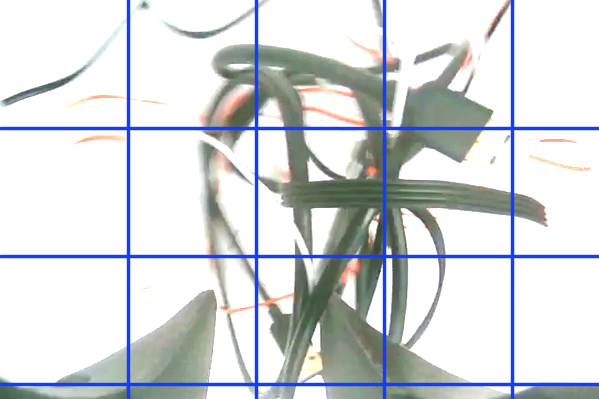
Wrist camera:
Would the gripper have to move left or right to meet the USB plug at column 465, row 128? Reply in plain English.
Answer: Right for the USB plug at column 465, row 128.
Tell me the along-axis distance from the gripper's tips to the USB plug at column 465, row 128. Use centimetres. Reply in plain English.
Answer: About 5.7cm, forward only.
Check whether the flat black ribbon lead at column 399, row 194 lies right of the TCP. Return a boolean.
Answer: True
